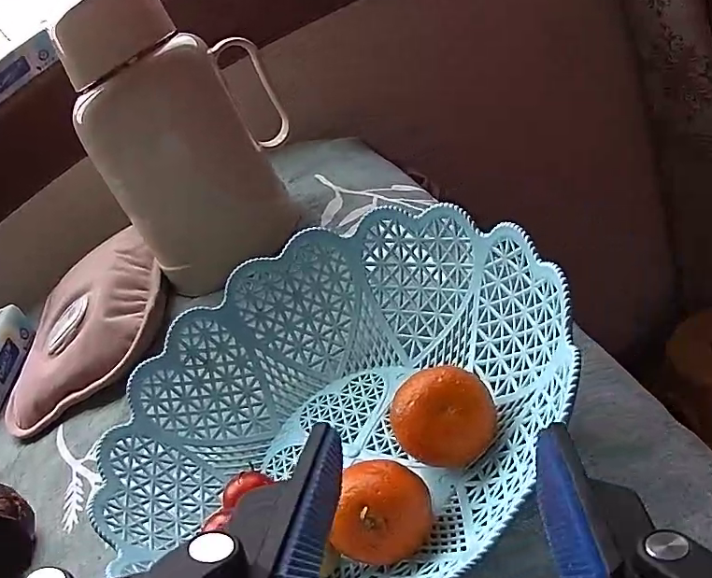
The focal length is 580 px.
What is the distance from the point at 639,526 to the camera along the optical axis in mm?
77

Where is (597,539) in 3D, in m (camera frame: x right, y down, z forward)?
(0.035, 0.038, 0.075)

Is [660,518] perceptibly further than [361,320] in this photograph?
No

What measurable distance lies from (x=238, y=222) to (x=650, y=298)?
32.96 inches

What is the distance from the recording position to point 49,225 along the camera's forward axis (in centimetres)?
63.0

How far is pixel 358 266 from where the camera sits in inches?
11.84

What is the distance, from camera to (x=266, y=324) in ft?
1.016

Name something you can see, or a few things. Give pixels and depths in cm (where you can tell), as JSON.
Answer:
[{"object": "basket", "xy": [273, 357], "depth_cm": 30.6}, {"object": "small red fruit", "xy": [247, 485]}]

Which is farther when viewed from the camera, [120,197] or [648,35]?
[648,35]

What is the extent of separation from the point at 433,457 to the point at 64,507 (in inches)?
9.93

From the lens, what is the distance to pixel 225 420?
0.941ft

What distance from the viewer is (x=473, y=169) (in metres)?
0.767

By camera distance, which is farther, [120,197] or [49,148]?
[49,148]

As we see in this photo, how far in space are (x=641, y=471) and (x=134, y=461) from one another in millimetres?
220

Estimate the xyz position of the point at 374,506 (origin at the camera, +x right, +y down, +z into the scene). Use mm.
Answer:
(5, 73, 185)

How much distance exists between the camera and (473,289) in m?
0.258

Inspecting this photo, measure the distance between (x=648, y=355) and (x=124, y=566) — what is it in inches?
42.41

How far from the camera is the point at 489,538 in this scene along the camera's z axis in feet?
0.465
